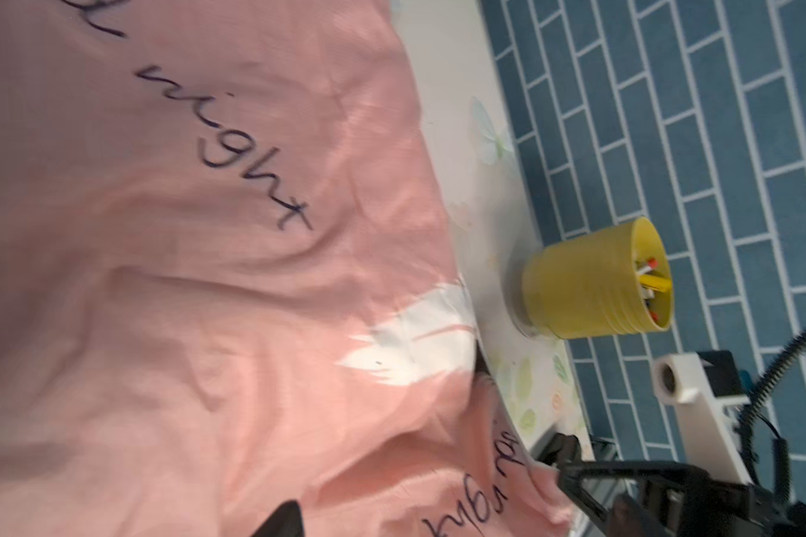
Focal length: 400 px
Question: Measured only along the gripper's pointing direction, how far away from the fingertips is the salmon pillowcase at x=143, y=295, in centimeters?
Answer: ~6.4 cm.

Question: Is the salmon pillowcase at x=143, y=295 located on the left relative to the gripper in this image? Write 1 for yes and 0 for no.
Answer: 1

